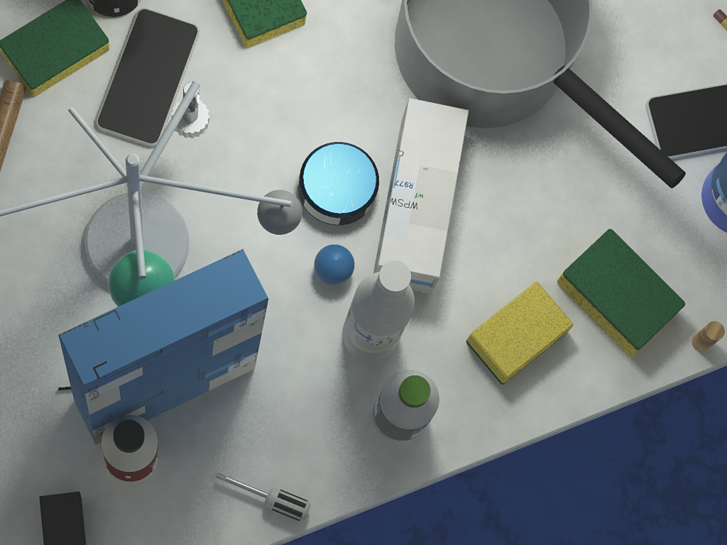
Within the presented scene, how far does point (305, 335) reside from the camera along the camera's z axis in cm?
200.4

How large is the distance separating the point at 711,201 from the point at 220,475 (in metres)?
0.605

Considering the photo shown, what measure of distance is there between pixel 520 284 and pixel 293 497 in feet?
1.109

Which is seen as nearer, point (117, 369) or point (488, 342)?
point (117, 369)

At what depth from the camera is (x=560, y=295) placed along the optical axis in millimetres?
2043

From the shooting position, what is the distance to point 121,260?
1.803 meters

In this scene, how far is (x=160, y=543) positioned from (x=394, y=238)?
1.288 feet

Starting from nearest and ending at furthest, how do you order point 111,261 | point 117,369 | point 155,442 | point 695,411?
point 117,369 < point 155,442 < point 111,261 < point 695,411

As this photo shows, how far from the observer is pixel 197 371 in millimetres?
1857

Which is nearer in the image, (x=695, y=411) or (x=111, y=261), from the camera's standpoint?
(x=111, y=261)

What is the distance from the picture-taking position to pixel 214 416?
1972 mm

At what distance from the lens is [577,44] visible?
2045mm

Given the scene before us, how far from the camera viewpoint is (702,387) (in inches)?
112.58

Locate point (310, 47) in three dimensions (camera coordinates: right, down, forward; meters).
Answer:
(-0.058, -0.246, 2.091)

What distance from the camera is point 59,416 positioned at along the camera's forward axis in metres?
1.956

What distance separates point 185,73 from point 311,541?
0.910 m

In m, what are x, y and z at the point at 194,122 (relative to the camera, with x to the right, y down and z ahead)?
(-0.170, -0.152, 1.927)
